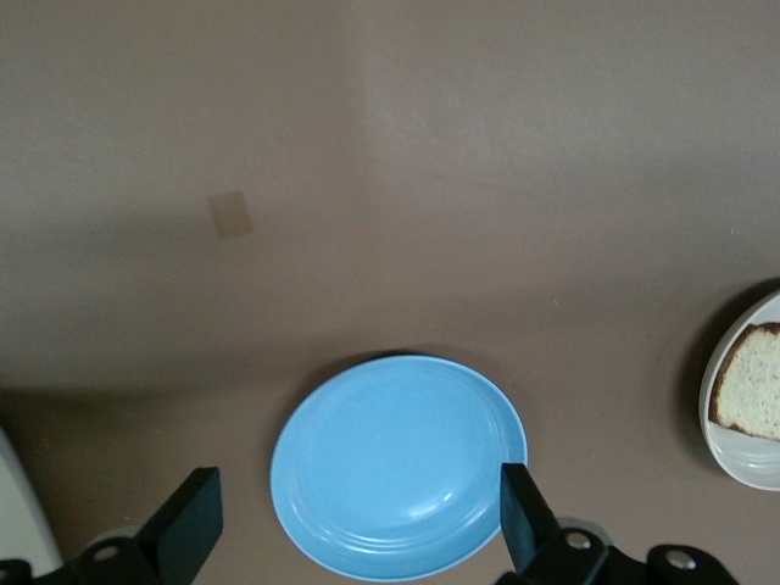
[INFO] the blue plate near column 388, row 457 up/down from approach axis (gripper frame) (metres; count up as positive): -0.08
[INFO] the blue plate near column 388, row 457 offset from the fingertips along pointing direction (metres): 0.20
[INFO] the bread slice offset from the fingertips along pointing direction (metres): 0.23
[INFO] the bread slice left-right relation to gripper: right
